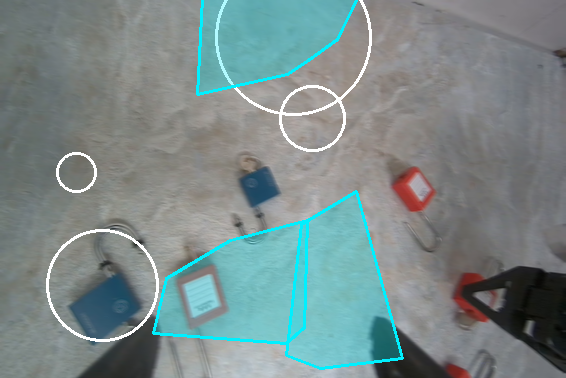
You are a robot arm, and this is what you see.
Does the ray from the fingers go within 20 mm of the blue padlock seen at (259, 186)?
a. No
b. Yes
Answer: a
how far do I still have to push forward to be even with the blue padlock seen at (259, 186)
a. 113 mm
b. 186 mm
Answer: b
